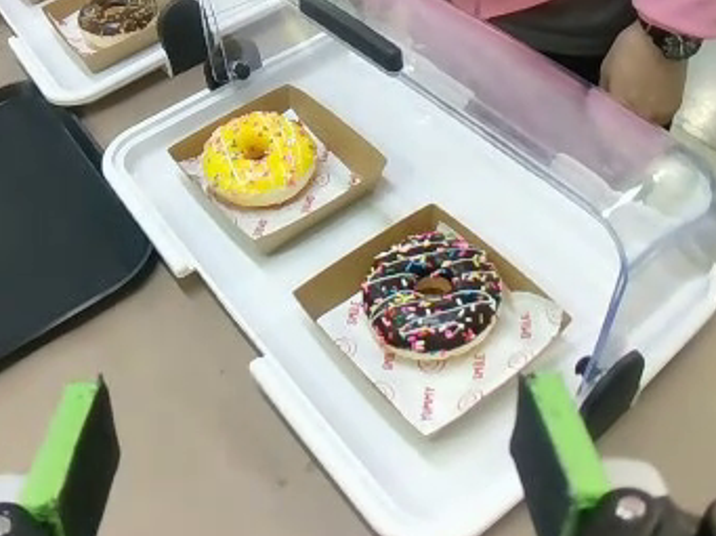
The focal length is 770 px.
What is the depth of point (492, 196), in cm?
56.1
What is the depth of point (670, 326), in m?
0.437
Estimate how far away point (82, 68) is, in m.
0.842
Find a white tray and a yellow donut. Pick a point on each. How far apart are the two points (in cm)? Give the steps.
White tray: pixel (431, 495), depth: about 41.1 cm
Yellow donut: pixel (257, 162), depth: about 62.3 cm
Offset in the image plane: about 22.0 cm
Depth offset = 62.3 - 41.1 = 21.2 cm
Distance = sqrt(offset in the image plane^2 + depth offset^2) = sqrt(22.0^2 + 21.2^2) = 30.6 cm
